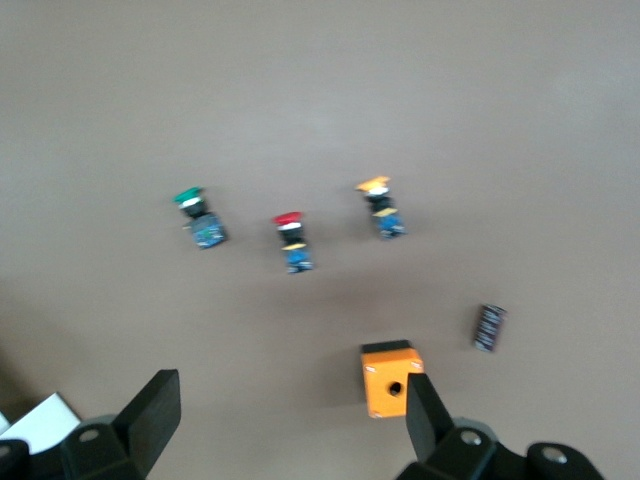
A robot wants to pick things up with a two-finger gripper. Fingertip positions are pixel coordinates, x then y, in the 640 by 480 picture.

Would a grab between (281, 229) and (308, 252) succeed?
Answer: No

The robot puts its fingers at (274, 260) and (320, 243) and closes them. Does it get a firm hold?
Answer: Yes

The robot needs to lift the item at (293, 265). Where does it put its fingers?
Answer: [[278, 246], [312, 236]]

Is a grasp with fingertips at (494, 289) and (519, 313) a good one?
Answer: No

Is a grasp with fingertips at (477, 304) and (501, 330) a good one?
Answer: Yes

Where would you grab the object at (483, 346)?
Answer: [[475, 351], [500, 299]]

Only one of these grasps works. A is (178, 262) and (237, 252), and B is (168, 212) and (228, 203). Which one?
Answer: B

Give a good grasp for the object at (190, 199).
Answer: [[184, 228], [220, 208]]

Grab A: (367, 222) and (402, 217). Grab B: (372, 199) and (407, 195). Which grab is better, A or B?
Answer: A

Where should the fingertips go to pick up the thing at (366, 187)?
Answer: [[363, 213], [398, 201]]

